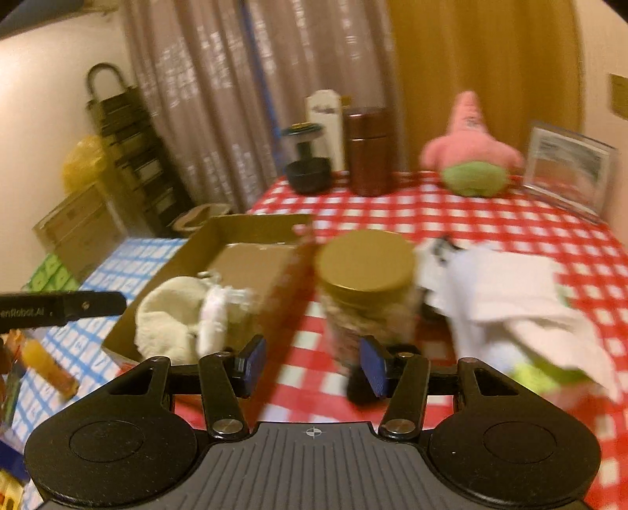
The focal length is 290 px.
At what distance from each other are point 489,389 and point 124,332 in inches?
17.48

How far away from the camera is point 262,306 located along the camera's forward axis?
13.23 inches

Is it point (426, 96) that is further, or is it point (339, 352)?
point (426, 96)

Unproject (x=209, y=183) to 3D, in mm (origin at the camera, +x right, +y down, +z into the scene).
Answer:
(-797, -672, 2094)

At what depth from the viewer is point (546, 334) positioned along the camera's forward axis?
0.569 feet

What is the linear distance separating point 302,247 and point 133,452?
0.415 meters

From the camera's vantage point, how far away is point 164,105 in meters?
1.739

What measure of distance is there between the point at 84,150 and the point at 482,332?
2145mm

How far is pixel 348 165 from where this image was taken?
65.2 centimetres

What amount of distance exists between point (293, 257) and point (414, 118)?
514mm

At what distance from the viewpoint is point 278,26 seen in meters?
1.217

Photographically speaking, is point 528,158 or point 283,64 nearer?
point 528,158

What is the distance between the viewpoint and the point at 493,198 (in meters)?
0.550

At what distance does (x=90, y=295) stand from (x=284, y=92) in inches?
66.40

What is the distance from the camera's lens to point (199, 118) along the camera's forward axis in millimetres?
1714

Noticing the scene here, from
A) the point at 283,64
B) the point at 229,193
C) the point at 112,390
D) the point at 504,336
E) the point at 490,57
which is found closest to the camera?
the point at 112,390

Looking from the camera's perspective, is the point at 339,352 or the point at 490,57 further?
the point at 490,57

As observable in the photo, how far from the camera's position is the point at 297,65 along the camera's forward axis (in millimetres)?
1353

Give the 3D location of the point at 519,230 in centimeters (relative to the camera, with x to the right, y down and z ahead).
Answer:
(38.7, -7.6, 45.1)

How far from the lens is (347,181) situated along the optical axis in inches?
27.12

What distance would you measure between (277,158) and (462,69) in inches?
54.91

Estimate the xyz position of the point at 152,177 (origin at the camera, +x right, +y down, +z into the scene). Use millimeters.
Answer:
(-1269, -739, 1985)

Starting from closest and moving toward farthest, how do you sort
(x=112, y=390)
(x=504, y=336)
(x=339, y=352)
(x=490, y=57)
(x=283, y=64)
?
(x=112, y=390), (x=504, y=336), (x=339, y=352), (x=490, y=57), (x=283, y=64)
